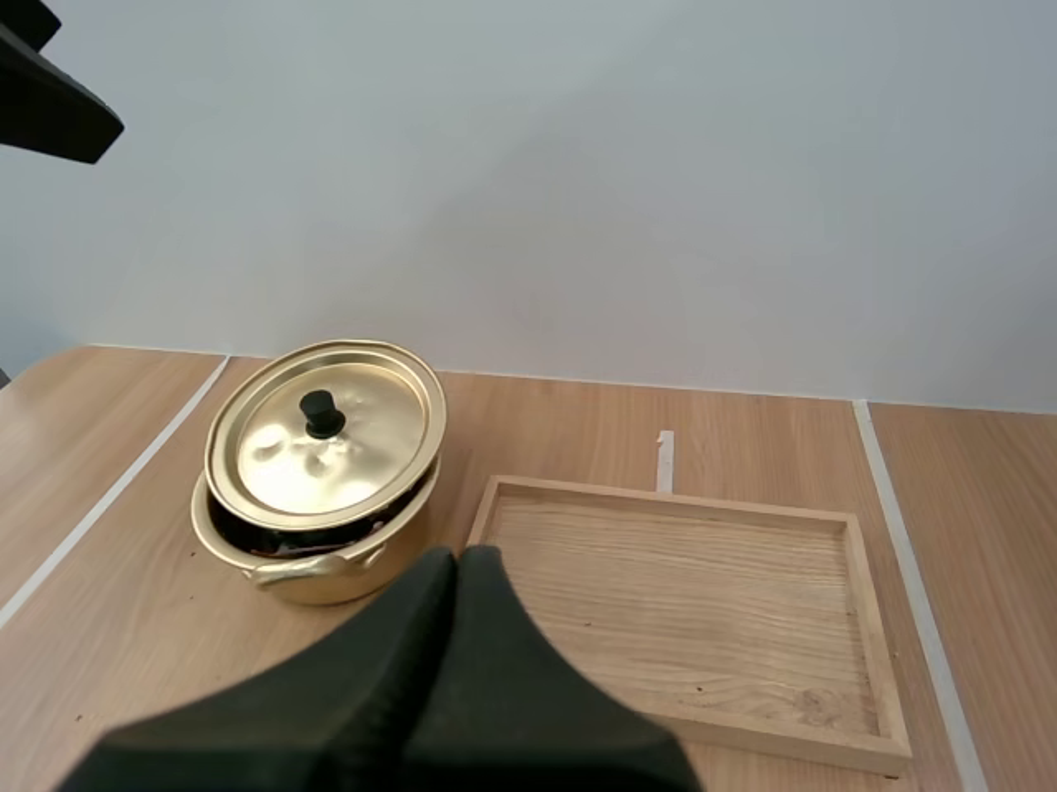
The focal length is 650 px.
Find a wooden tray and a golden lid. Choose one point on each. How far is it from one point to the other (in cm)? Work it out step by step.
Wooden tray: at (724, 617), depth ~ 40.3 cm
Golden lid: at (332, 429), depth ~ 44.4 cm
Offset across the image ~ 28.4 cm
Depth offset = 44.4 - 40.3 = 4.1 cm
Distance = sqrt(offset across the image**2 + depth offset**2) = sqrt(28.4**2 + 4.1**2) = 28.7 cm
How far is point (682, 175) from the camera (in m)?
0.46
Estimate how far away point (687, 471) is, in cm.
51.0
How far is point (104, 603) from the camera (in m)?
0.45
